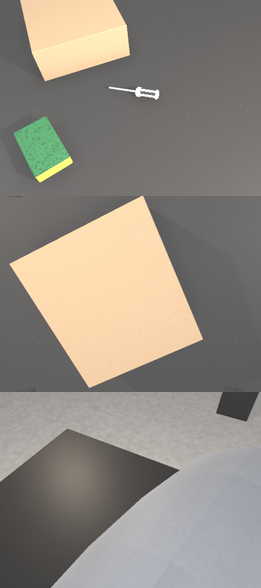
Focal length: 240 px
Tell me the distance from the viewpoint to the box at 110,294. Use a full sentence.
The picture puts the box at 110,294 at a depth of 32.1 cm.
Tell me the distance from the viewpoint to the point at 160,374. Use a full sentence.
The picture puts the point at 160,374 at a depth of 45.2 cm.
Tell me the distance from the viewpoint to the point at 236,310. Use a full sentence.
The picture puts the point at 236,310 at a depth of 42.1 cm.
Tell me the distance from the viewpoint to the point at 163,357. Use a full sentence.
The picture puts the point at 163,357 at a depth of 44.2 cm.
Tell me the distance from the viewpoint to the point at 196,337. Use a full sentence.
The picture puts the point at 196,337 at a depth of 34.2 cm.
Tell me the distance from the viewpoint to the point at 202,383. Use a full sentence.
The picture puts the point at 202,383 at a depth of 46.0 cm.
Measure how far the box at 110,294 and the point at 145,369 are from each other. Use a full sentence.
distance from the box at 110,294 to the point at 145,369 is roughly 19.9 cm
Q: distance between the point at 160,374 and the point at 236,310? Use a full sentence.
The point at 160,374 and the point at 236,310 sit about 18.0 cm from each other.
